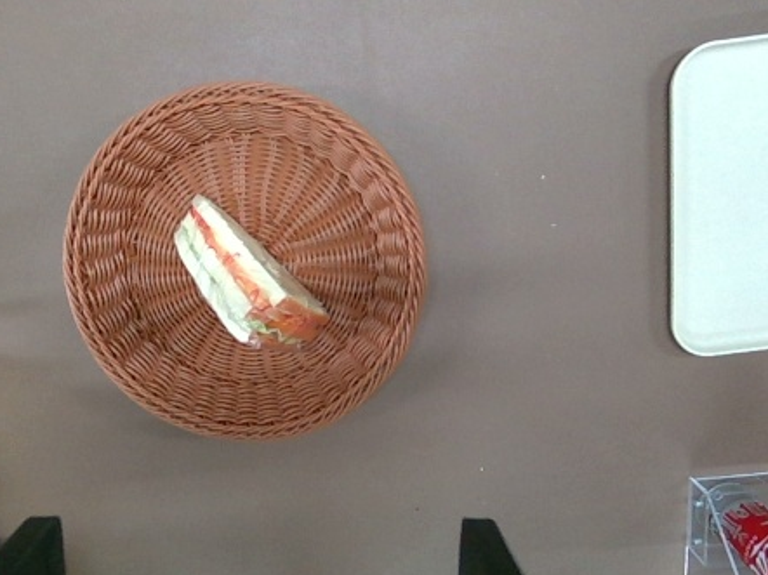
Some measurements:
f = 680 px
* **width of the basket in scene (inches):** 11.4
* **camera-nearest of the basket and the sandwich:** sandwich
